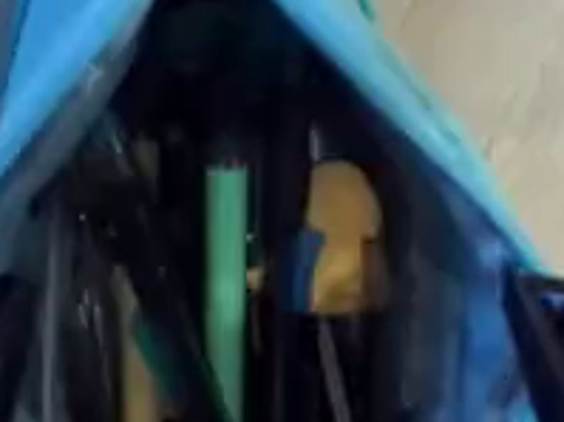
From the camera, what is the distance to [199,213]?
0.26 meters

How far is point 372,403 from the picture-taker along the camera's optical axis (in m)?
0.27

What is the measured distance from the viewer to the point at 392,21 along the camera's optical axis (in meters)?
0.30

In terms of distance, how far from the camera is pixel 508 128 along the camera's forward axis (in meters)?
0.31

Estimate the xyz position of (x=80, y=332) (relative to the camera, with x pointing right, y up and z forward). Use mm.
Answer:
(-53, -32, 271)

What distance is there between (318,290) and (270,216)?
0.074 ft

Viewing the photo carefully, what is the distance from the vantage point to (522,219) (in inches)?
12.61

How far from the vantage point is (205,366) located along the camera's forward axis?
0.26m

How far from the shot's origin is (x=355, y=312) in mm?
271

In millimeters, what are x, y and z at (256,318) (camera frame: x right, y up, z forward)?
(-7, -28, 268)

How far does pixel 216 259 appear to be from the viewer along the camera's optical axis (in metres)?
0.25

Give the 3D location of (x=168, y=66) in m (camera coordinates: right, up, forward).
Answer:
(-0.027, 0.034, 0.246)

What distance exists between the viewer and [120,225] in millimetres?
253

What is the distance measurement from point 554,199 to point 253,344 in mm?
112
